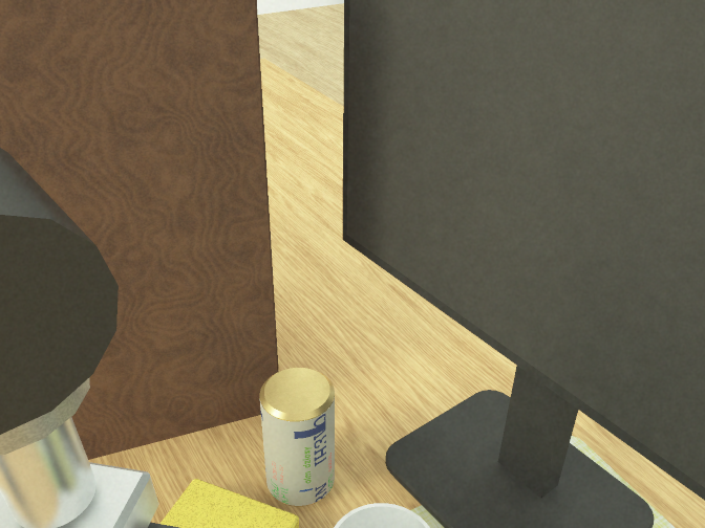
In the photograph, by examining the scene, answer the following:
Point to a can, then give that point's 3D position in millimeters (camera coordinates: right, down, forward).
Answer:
[298,435], at (-46, 147, 603)

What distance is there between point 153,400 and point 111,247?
18.1 centimetres

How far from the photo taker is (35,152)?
0.527m

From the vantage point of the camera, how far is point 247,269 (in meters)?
0.651

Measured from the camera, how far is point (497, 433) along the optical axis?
72.4cm

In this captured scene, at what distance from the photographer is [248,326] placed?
687mm

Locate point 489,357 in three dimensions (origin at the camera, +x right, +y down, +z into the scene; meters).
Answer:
(0.165, 0.113, 0.839)

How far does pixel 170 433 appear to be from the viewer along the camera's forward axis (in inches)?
28.55

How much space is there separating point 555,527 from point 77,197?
1.646 ft

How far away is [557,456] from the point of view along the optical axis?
2.077 ft

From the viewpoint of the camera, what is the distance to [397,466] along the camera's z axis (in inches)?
27.04

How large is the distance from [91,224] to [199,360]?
182 millimetres

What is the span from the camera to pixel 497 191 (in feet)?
1.819

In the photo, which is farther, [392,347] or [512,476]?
[392,347]

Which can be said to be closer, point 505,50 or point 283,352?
point 505,50

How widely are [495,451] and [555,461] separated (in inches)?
3.16

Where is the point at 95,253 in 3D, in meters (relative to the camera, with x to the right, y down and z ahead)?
(-0.093, -0.004, 0.256)
